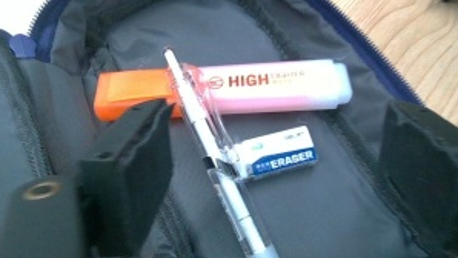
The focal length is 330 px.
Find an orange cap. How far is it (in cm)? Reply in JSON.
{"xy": [126, 88], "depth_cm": 15.4}
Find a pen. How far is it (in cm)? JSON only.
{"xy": [206, 128], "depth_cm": 14.2}
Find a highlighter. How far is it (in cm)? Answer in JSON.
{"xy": [289, 85], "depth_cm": 15.7}
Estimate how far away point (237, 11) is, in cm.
19.0
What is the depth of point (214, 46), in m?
0.184
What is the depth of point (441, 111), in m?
0.189
